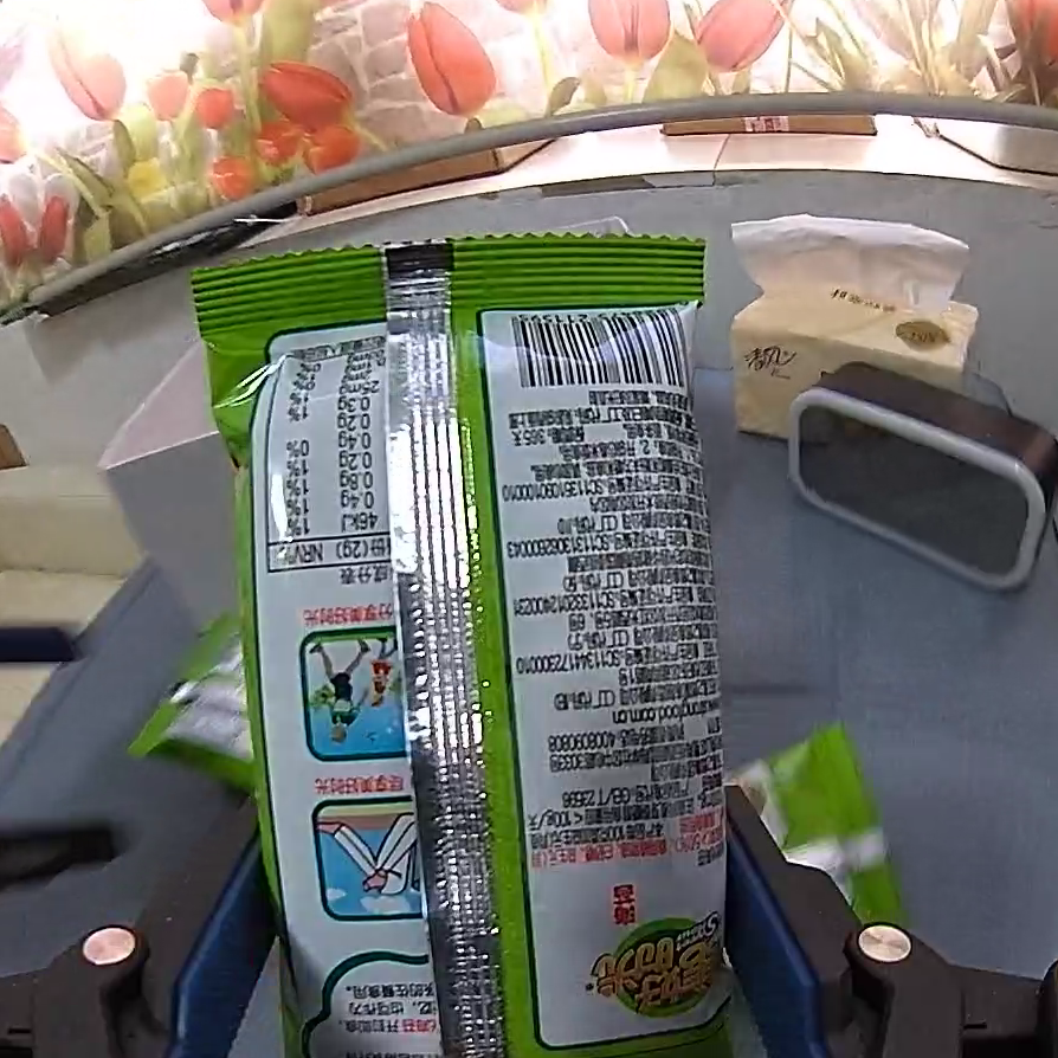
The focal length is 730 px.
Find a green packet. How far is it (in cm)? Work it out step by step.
Pixel: (460, 431)
Edges: (253, 734), (718, 695)
Size in the image = √((718 − 253)² + (734 − 695)²) = 467 px
Actual size ≈ 6.1 cm
Distance = focal length × actual size / size in the image = 730 × 6.1 / 467 = 9.5 cm
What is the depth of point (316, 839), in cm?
9.0
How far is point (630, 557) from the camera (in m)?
0.09
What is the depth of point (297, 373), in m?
0.10
